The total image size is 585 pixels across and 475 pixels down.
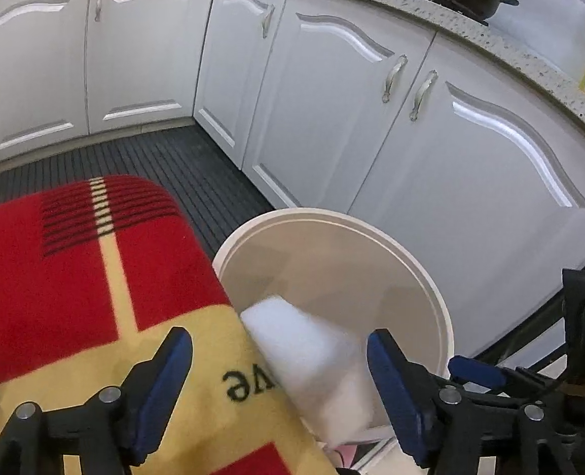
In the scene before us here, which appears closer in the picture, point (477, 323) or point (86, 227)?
point (86, 227)

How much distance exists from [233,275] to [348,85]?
511 millimetres

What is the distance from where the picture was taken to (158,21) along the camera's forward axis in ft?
2.804

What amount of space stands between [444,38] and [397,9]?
11.7 centimetres

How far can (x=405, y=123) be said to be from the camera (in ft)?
1.794

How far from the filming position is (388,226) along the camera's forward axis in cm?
65.4

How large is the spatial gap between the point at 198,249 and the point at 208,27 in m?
1.165

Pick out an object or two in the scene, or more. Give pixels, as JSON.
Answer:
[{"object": "white foam block", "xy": [309, 368]}]

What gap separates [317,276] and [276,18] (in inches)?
28.56

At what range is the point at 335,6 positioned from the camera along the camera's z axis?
1.842ft

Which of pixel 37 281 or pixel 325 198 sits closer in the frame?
pixel 37 281

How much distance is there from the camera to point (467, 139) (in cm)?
45.8

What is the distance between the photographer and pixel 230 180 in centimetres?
107.9

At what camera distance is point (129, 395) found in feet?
0.230

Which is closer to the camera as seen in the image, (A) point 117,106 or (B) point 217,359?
(B) point 217,359

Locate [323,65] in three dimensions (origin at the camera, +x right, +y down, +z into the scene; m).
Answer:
(0.076, -0.405, 0.651)

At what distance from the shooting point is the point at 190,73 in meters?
1.102

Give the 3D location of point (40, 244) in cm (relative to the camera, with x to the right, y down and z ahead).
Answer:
(-17.0, 0.1, 16.1)
